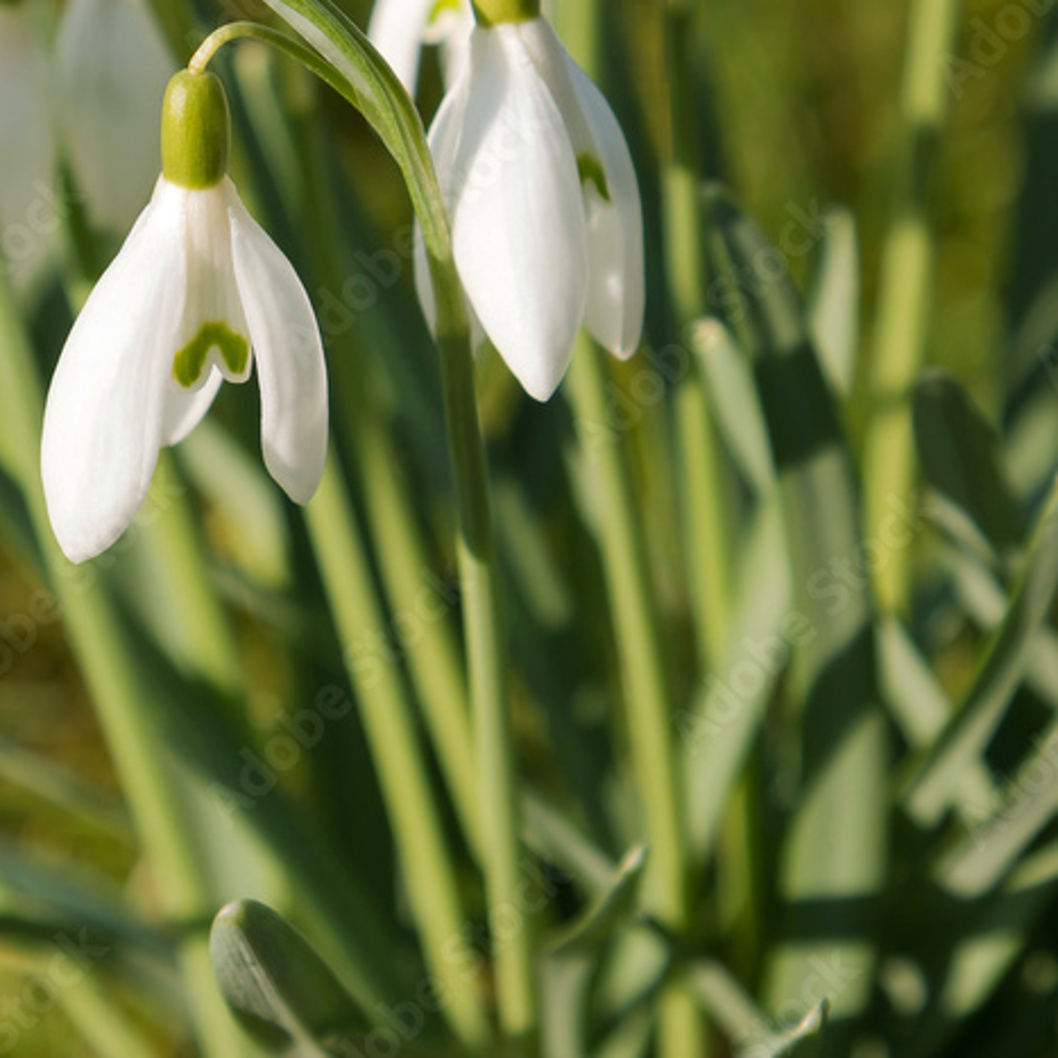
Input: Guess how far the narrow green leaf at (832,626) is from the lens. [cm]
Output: 20.8 cm or so.
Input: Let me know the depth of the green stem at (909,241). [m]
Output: Roughly 0.225 m.
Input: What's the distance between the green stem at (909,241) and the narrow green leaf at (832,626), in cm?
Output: The distance is about 3.2 cm.
